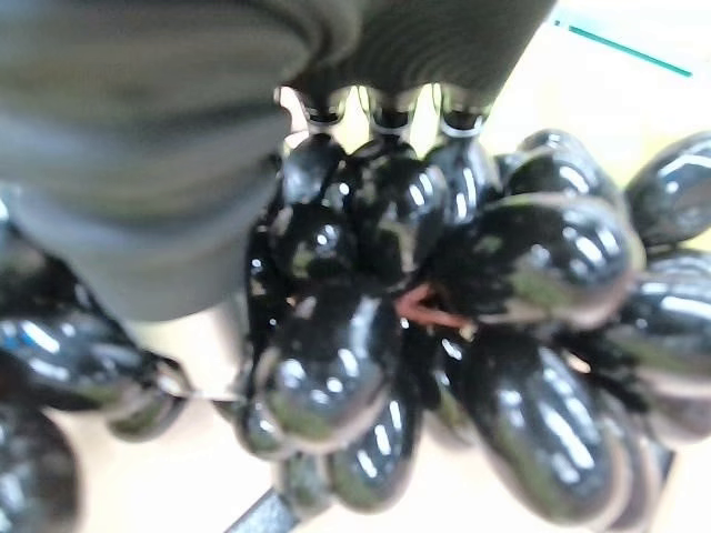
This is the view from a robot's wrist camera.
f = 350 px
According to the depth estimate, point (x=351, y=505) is 2.9 in from the camera.
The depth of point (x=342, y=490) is 2.9 in.
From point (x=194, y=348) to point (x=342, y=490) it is 1.6 in.
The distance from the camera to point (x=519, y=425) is 2.4 in.
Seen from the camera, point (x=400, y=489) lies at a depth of 2.9 in.
